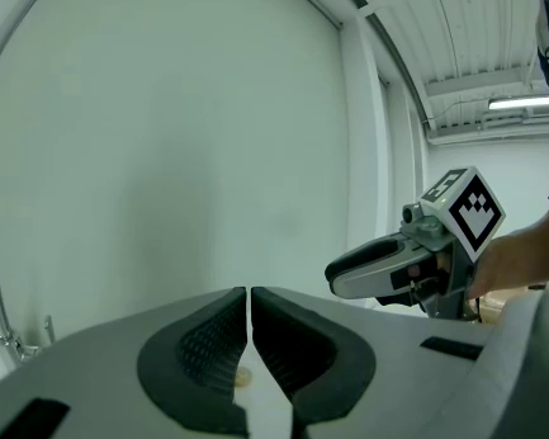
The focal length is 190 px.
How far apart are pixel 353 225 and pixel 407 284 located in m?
1.011

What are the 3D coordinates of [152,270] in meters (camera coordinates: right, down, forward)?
(-0.307, 0.141, 0.431)

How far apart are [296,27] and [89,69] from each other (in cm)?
101.1

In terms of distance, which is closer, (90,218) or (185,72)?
(90,218)

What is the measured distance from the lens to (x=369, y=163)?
3.476 feet

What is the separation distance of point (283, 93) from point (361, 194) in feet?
2.370

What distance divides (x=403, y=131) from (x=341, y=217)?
148.9 centimetres

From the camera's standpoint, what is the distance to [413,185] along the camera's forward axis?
5.744 ft

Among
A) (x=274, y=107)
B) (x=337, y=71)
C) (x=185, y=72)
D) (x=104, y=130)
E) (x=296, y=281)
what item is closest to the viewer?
(x=104, y=130)

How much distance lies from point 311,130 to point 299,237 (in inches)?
19.50

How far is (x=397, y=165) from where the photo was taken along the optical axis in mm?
1803

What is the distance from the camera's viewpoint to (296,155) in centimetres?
77.1

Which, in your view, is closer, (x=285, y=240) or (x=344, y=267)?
(x=344, y=267)

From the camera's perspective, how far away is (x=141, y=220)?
401mm

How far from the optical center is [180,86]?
417mm

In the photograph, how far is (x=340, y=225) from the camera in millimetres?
1076

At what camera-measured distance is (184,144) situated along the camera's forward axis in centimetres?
45.4

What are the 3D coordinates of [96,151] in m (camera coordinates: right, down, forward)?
(-0.400, -0.146, 0.306)

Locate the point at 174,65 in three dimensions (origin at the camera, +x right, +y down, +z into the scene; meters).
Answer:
(-0.274, -0.436, 0.391)

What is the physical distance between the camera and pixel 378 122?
1047 millimetres

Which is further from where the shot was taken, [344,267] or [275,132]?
[275,132]

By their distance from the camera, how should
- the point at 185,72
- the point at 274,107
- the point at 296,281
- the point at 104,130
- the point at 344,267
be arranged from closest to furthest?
the point at 344,267
the point at 104,130
the point at 185,72
the point at 274,107
the point at 296,281

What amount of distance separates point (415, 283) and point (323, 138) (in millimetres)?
879
